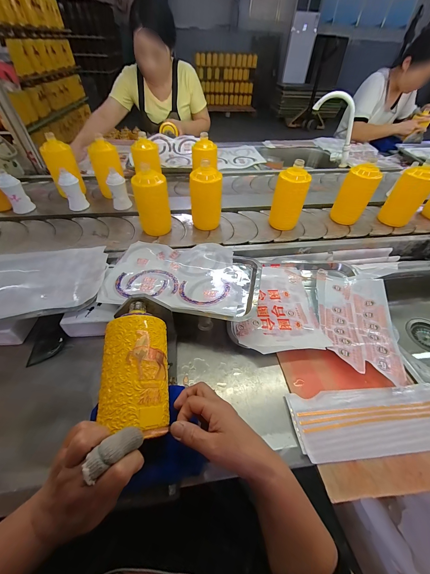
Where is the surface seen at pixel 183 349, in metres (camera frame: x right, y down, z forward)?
(-0.062, 0.125, 0.453)

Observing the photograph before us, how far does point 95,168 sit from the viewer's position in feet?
2.450

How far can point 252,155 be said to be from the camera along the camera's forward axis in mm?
1154

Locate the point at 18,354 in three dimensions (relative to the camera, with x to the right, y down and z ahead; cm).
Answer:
(-38.3, 13.2, 44.1)

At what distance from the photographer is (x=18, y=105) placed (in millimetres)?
1089

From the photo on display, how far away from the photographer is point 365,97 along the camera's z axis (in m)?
1.267

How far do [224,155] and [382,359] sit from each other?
1.124 m

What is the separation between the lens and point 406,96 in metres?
1.342

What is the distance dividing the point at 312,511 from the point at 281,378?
0.186m

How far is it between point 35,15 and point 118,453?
216.3 cm

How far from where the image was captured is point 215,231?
2.299 ft

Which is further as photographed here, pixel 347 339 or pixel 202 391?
pixel 347 339

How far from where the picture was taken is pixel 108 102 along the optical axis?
1.078 meters

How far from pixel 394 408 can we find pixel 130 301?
1.549 ft

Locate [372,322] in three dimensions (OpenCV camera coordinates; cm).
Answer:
(34.3, 7.7, 49.0)

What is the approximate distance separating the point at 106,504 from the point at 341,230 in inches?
31.99

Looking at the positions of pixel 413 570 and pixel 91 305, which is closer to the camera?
pixel 91 305

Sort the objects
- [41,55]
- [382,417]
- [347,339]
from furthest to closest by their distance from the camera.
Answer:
[41,55], [347,339], [382,417]

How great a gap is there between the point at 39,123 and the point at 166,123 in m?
0.853

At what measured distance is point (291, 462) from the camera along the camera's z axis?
0.324 meters

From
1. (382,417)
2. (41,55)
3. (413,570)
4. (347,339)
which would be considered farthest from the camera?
(41,55)

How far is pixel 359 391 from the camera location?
1.275 ft

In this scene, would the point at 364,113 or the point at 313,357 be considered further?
the point at 364,113
